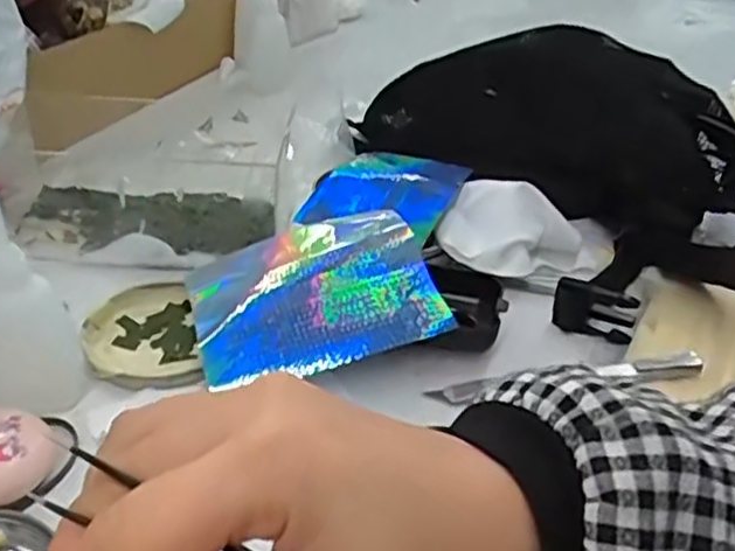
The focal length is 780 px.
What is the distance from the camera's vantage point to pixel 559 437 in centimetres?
22.3

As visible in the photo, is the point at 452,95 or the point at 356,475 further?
the point at 452,95

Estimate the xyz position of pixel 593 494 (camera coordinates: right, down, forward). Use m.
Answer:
(0.059, 0.057, 0.207)

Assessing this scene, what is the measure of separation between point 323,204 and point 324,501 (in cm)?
30.0

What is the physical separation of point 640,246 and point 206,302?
254 mm

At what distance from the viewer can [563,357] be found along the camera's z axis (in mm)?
427

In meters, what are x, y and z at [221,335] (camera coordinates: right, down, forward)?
(-0.074, 0.031, 0.395)

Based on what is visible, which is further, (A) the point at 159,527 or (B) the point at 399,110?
(B) the point at 399,110

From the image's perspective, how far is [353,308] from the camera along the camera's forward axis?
399 millimetres

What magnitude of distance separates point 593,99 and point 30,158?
0.38 m

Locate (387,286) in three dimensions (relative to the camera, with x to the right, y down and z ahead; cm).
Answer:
(1.0, 0.6, 40.7)

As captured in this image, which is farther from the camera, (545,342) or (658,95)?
(658,95)

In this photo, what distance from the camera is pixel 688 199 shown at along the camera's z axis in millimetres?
524

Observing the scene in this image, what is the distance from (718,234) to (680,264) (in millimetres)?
87

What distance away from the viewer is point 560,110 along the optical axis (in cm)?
55.7

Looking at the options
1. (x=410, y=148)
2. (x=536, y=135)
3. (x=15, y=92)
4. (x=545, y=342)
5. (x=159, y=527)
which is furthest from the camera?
(x=410, y=148)

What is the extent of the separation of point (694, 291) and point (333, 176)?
22.9 centimetres

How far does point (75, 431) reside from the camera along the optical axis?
1.166ft

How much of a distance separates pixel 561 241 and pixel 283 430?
1.118 feet

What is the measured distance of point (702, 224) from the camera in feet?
1.72

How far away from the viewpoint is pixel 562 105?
0.55 meters

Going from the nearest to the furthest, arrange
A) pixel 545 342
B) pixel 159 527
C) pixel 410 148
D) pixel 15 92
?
pixel 159 527 → pixel 545 342 → pixel 15 92 → pixel 410 148

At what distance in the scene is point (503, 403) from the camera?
246mm
